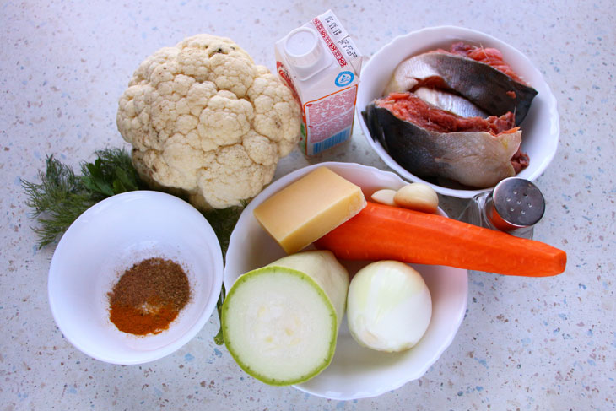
Question: Which of the two, the white serving plate at (x=444, y=38) or the orange carrot at (x=438, y=243), is further from the camera?
Answer: the white serving plate

Question: How wide must the gripper open to fit around the milk carton at (x=321, y=79)? Give it in centimetres.
Answer: 5.4 cm

Question: What does the dill sprig at (x=97, y=187) measure across? Give it in centimetres.
Answer: 9.6 cm

Question: For a 41 cm opening, is the white round bowl at (x=349, y=355) narrow enough?
Answer: yes

Question: Say the depth of the white round bowl at (x=349, y=355). Give it in centimetres.
Answer: 44.4 cm

